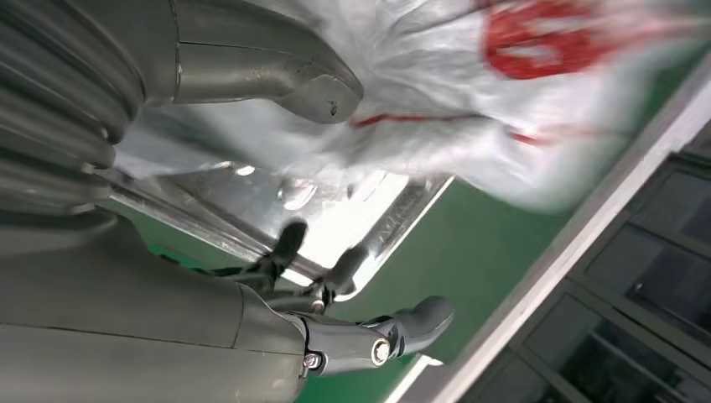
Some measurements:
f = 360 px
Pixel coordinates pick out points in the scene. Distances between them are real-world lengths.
### Find the distance between the point at [663, 196] and the point at [627, 268]. A rough figure will do. Answer in a sentence.
The vector from the point at [663, 196] to the point at [627, 268] has a length of 0.5 m.

### What distance is the point at [627, 268] from the camera at? A rough figure will do. Answer in a sentence.
The distance between the lens and the point at [627, 268] is 2.1 m.

### what depth is the point at [635, 247] at
A rough figure will do. Answer in a sentence.
From where the picture was taken, the point at [635, 247] is about 2.1 m away.

### What's the z-distance of the point at [663, 196] from the camera? A rough figure will do. Answer in a sentence.
The camera sees the point at [663, 196] at a depth of 2.1 m.

